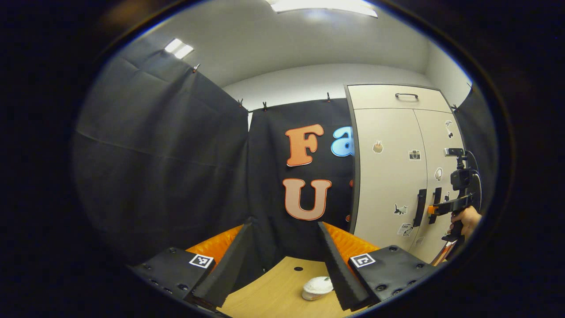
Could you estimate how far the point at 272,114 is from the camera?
3.838 ft

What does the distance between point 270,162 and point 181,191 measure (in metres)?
0.737

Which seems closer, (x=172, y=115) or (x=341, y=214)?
(x=172, y=115)

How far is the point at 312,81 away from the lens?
5.234 ft

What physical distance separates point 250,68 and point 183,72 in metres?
1.899

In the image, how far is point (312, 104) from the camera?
3.453 feet

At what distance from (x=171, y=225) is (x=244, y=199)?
62.3 centimetres

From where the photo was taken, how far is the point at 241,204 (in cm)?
92.5

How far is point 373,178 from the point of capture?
403 mm

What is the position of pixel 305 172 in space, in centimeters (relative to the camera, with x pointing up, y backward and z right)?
(-9.9, -100.5, 17.5)

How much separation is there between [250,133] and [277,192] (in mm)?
596

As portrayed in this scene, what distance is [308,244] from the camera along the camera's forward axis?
3.095ft

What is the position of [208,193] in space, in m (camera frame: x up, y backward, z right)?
(-0.197, -0.648, -0.382)

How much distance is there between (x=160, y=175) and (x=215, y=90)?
64.1 centimetres

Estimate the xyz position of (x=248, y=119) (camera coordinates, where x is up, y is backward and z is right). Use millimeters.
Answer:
(421, -1194, -298)

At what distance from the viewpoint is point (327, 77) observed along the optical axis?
1.524 m

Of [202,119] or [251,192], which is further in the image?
[251,192]

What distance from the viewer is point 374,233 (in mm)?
350

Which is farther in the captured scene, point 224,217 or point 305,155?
point 305,155

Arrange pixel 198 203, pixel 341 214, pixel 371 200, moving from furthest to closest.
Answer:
pixel 341 214, pixel 198 203, pixel 371 200

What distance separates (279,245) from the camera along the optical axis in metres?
1.039

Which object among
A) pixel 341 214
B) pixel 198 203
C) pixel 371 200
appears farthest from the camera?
pixel 341 214

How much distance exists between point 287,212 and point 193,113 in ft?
3.227
